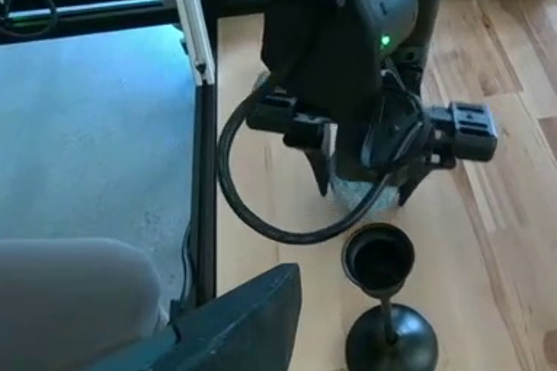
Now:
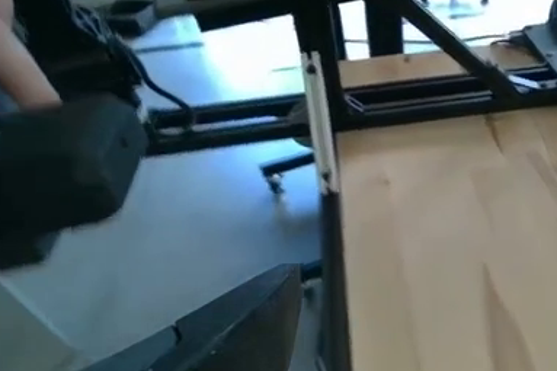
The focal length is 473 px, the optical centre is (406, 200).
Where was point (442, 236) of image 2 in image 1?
hidden
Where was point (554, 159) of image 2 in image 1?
[436, 50]
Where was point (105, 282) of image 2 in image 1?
[24, 168]
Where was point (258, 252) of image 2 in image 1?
[185, 135]
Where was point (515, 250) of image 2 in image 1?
hidden
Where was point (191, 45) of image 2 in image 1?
out of view
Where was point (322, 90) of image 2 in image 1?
out of view
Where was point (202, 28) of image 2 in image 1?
out of view
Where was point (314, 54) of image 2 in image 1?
out of view
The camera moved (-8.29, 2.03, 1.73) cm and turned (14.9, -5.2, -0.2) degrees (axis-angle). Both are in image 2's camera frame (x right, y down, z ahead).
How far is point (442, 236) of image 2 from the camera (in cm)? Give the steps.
Match in image 1: hidden, so can't triangulate
Estimated depth ≈ 45.2 cm
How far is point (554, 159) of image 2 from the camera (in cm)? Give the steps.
Match in image 1: (436, 50)
Lens distortion: small
With the camera's turn undone = (436, 50) rotated by (-14.9, 5.2, 0.2) degrees = (478, 177)
Disparity in x = 478 - 554 = -76 px
Pixels from centre = 478 - 406 = 72 px
Depth = (focal length · move right - pixels from centre · move ahead) / disparity = (473 · (-8.29) - 72 · 1.73) / (-76) = (-3921.17 - 124.56) / (-76) = -4045.73 / (-76) = 53.2 cm
